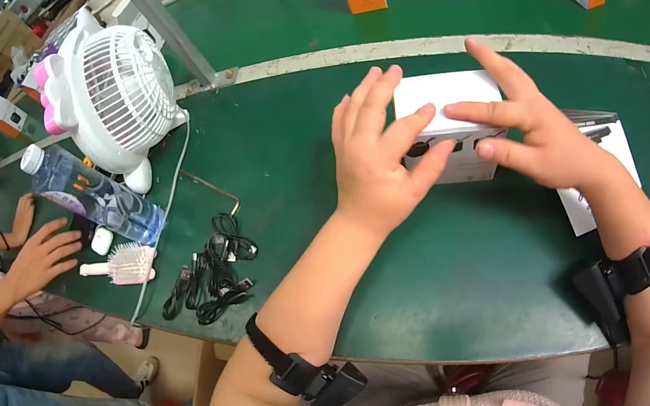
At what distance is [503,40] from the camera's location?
0.415m

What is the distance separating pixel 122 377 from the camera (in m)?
0.995

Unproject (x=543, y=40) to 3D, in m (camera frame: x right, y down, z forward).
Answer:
(0.329, -0.245, 0.392)

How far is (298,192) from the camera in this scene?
1.355 ft

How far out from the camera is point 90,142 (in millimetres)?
351

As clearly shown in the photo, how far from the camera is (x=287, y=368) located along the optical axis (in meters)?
0.274

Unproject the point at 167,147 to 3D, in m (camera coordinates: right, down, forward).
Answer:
(-0.264, -0.094, 0.524)

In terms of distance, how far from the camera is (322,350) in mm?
295

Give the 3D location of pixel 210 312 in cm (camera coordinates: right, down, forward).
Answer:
(-13.8, 13.2, 38.1)

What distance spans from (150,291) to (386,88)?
1.336ft

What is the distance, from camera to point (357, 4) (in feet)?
1.672

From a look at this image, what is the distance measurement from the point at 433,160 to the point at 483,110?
0.061 meters

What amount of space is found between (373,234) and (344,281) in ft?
0.162

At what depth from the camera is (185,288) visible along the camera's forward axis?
40.5 cm

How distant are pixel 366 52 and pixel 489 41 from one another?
0.620 feet

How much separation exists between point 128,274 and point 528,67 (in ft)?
2.124

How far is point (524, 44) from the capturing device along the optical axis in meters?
0.400
